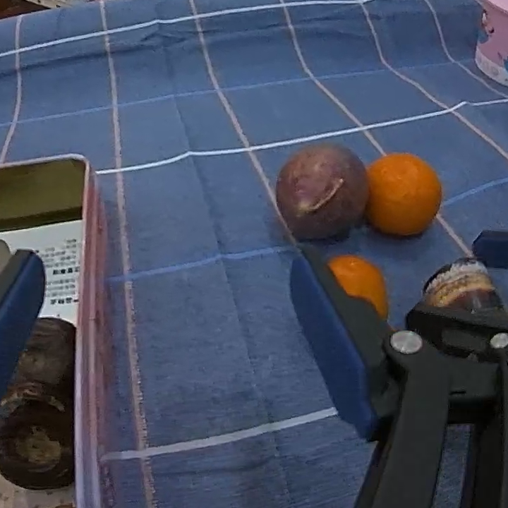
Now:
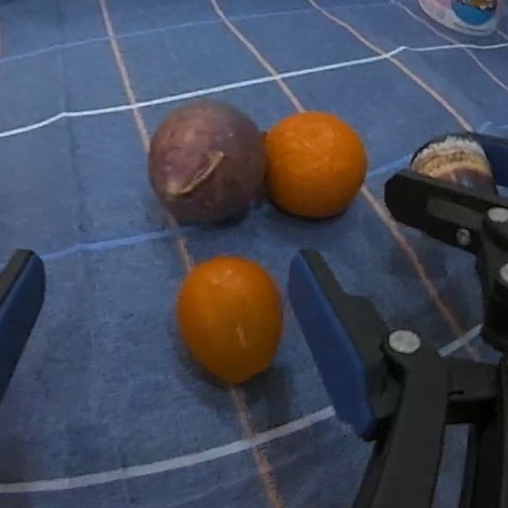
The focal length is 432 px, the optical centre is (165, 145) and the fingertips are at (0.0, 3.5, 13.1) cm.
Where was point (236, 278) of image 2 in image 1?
[358, 270]
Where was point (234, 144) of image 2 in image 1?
[350, 173]
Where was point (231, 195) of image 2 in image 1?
[345, 214]
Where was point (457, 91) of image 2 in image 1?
out of view
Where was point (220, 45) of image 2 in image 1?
[312, 100]
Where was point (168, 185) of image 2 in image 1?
[300, 204]
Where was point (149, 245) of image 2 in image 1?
[276, 255]
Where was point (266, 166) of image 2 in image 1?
[368, 194]
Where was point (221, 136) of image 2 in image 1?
[340, 167]
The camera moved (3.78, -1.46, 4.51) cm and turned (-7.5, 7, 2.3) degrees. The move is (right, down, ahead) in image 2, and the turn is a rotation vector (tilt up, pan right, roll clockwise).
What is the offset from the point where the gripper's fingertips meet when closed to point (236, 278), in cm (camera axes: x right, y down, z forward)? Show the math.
Match in image 1: (358, 270)
Lens distortion: too large to triangulate
Depth by eye ≈ 12.6 cm
Right of the camera ≈ 2.2 cm
Down from the camera ≈ 4.1 cm
From the fingertips = (right, down, depth) − fingertips = (2.2, 4.1, 12.6) − (0.0, 3.5, 13.1) = (2.2, 0.6, -0.5) cm
If I closed now, would that point be between the fingertips? maybe
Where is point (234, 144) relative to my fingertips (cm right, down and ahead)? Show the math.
Match in image 1: (350, 173)
Lens distortion: too large to triangulate
Depth by eye ≈ 15.3 cm
Right of the camera = (x − centre x) × depth ÷ focal length = (234 − 165) × 15.3 ÷ 432 = 2.4 cm
Down from the camera = (y − centre y) × depth ÷ focal length = (144 − 145) × 15.3 ÷ 432 = 0.0 cm
From the fingertips = (right, down, depth) − fingertips = (2.4, 0.0, 15.3) − (0.0, 3.5, 13.1) = (2.4, -3.5, 2.2) cm
If I closed now, would that point be between the fingertips? no
